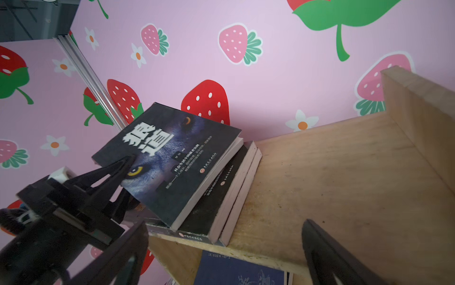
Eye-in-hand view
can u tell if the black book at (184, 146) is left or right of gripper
left
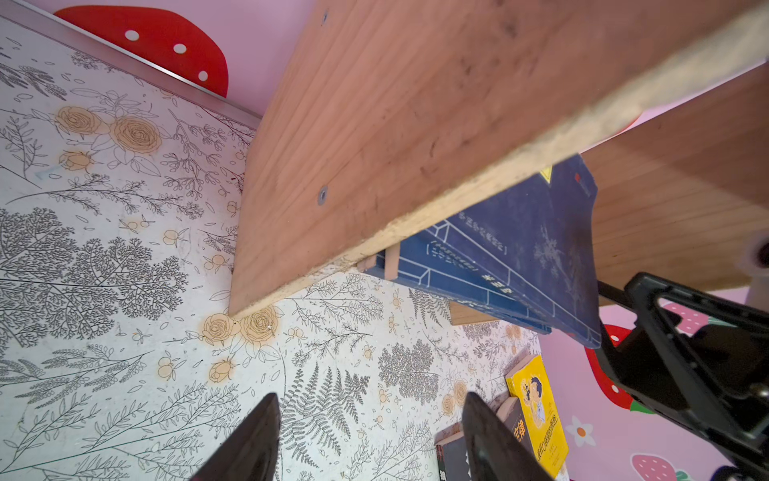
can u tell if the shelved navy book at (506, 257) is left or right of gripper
right
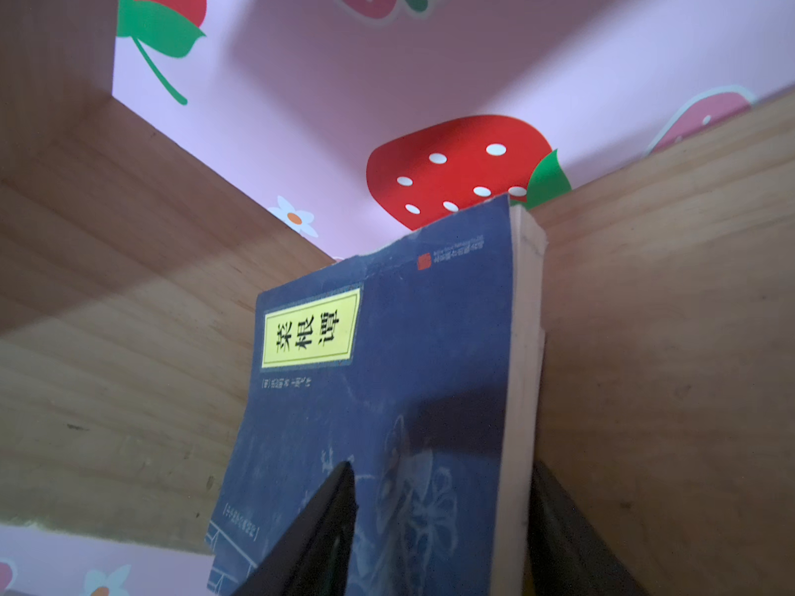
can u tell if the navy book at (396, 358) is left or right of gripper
left
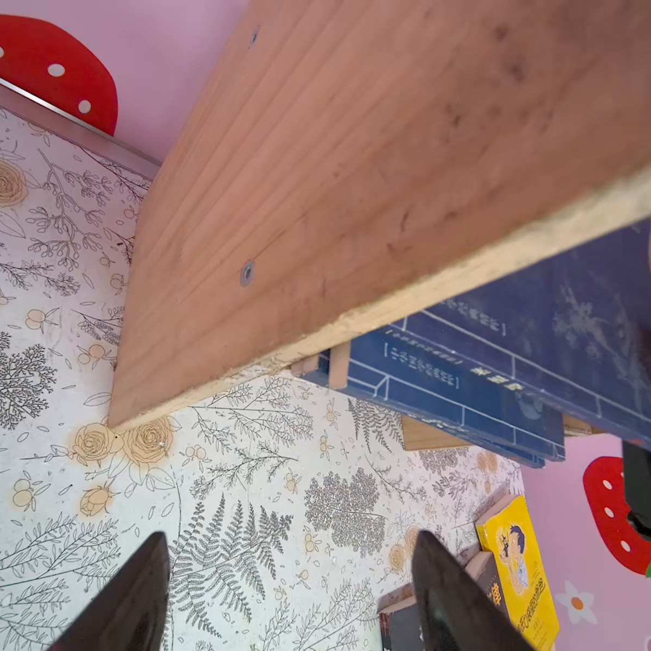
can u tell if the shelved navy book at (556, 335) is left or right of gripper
right
